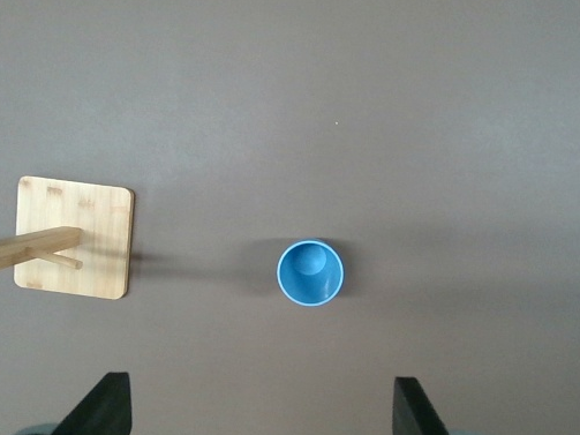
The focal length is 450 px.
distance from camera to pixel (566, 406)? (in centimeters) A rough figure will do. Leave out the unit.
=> 64
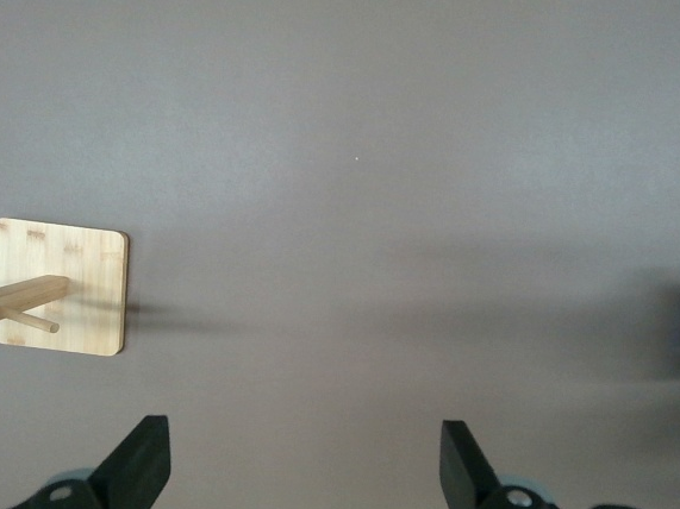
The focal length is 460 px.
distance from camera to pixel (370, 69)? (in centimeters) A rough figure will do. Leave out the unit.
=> 56
